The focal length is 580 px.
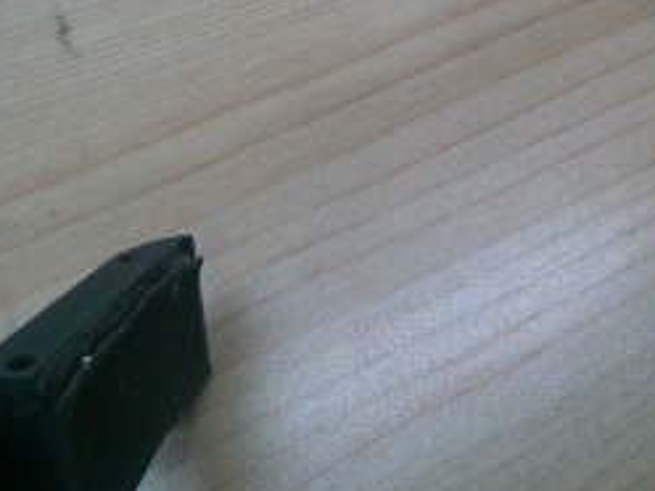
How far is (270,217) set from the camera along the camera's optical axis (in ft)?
0.392

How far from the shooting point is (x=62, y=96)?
0.139 m

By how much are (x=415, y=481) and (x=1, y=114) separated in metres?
0.119

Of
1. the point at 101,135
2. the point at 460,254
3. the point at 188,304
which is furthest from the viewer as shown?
the point at 101,135

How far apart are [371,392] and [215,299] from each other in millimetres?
35

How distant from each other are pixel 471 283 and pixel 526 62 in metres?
0.057

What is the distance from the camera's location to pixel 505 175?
0.382 ft

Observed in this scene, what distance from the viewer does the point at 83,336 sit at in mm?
66

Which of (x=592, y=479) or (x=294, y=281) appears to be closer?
(x=592, y=479)

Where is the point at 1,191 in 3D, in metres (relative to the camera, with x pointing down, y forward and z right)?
(-0.012, 0.130, -0.068)

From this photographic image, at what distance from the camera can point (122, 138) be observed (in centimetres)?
13.2

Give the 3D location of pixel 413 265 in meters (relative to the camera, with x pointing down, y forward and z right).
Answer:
(0.004, 0.111, 0.017)

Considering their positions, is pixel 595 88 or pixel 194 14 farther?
pixel 194 14

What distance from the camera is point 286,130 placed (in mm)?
128

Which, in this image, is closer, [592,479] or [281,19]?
[592,479]

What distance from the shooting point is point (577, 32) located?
0.129 m

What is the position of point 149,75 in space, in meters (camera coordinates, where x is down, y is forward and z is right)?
(-0.040, 0.138, -0.041)

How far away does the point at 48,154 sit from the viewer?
0.434 feet

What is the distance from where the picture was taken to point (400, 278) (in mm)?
111

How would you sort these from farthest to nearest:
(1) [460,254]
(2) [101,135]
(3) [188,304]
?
(2) [101,135] > (1) [460,254] > (3) [188,304]

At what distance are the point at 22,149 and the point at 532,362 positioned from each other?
0.116 meters

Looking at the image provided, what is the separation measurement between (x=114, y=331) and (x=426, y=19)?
10.5 cm
